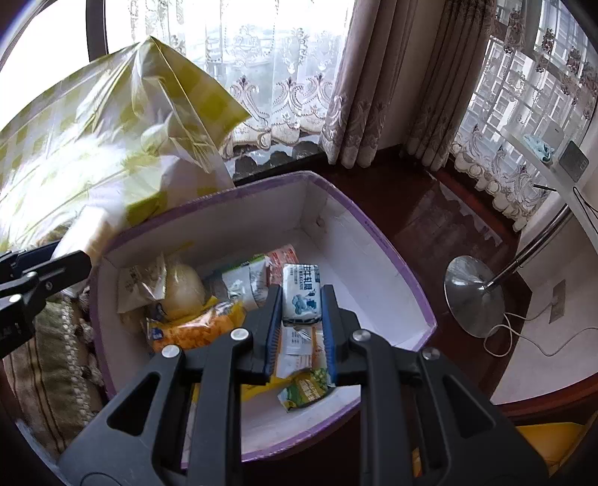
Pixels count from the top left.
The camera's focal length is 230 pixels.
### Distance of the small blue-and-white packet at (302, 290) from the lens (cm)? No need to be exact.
12 centimetres

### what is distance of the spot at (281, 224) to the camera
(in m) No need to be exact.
0.35 metres

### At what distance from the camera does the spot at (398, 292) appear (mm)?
232 millimetres

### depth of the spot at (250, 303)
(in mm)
235 millimetres

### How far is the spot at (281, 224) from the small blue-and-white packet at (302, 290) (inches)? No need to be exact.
9 inches

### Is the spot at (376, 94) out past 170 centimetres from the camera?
no

